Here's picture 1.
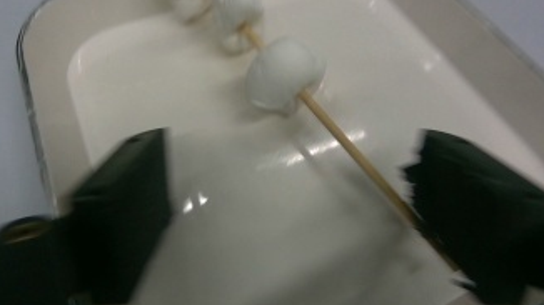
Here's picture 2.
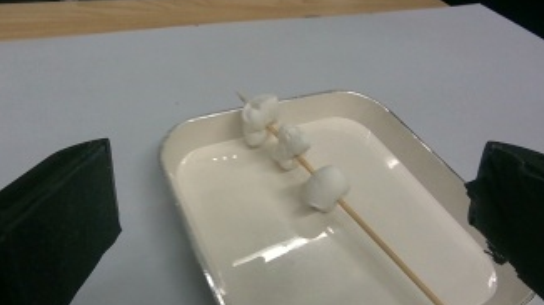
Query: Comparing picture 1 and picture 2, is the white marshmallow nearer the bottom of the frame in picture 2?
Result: yes
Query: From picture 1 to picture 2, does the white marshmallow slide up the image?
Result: no
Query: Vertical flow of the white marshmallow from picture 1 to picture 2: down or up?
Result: down
